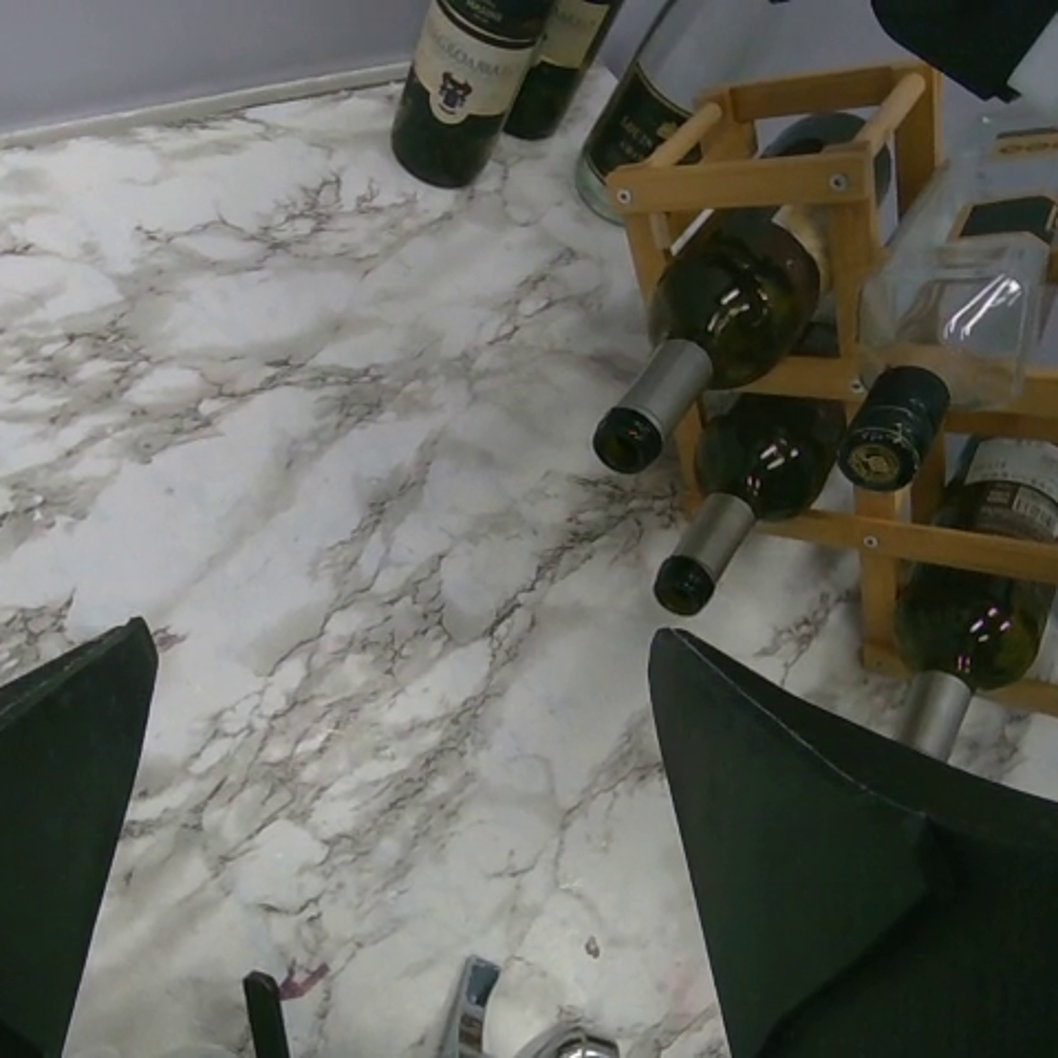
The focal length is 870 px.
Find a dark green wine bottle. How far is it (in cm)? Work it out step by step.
Pixel: (472, 56)
Edges: (412, 66), (513, 99)
Size in the image = √((513 - 412)² + (99 - 66)²) = 106 px
Real size ≈ 6.9 cm
Distance = focal length · real size / size in the image = 870 · 6.9 / 106 = 56.6 cm
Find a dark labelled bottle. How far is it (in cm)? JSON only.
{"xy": [768, 452], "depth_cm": 46.8}
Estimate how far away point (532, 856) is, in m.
0.44
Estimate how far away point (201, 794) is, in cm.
40.3
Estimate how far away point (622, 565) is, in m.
0.54
